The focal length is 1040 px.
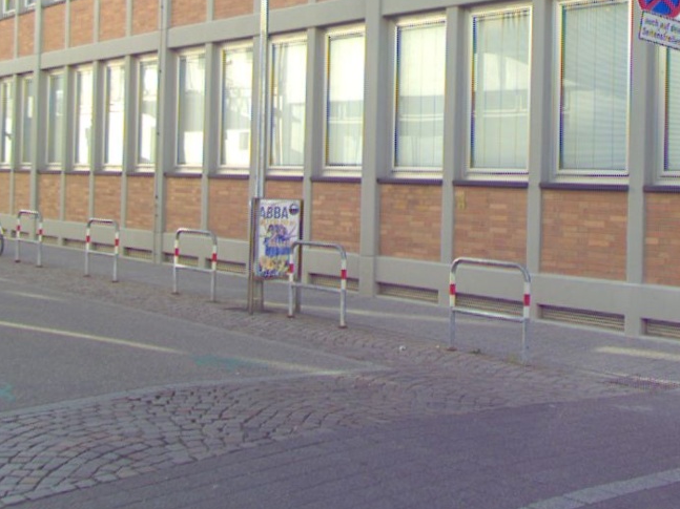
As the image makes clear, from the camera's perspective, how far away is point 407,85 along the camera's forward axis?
12.8 meters

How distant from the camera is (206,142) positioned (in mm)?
15921

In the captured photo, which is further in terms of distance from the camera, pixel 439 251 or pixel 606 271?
pixel 439 251

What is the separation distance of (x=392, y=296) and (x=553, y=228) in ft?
7.99

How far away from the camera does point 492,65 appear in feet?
38.7

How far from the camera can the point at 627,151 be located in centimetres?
1053

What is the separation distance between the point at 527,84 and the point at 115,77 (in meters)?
9.44

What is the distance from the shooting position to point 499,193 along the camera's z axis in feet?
38.1

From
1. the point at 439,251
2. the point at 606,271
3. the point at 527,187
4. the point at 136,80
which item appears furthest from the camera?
the point at 136,80

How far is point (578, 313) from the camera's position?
1097 cm

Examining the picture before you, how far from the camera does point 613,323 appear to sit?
10618 millimetres

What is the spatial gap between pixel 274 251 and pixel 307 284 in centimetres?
215

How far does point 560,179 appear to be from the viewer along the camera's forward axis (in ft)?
35.9

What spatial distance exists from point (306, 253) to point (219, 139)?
2830 millimetres

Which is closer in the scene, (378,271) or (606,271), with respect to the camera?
(606,271)

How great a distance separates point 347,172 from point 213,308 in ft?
9.93

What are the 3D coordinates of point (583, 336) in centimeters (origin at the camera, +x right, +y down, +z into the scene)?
(233, 74, 1020)

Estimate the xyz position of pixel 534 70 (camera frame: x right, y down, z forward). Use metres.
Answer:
(2.09, -1.90, 11.15)

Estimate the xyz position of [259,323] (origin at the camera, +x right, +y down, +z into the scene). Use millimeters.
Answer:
(-809, 654, 10412)

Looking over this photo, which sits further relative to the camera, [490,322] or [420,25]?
[420,25]

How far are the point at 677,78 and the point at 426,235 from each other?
141 inches

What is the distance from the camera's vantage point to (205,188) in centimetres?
1599

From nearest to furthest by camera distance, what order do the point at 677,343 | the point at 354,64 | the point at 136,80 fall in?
the point at 677,343
the point at 354,64
the point at 136,80
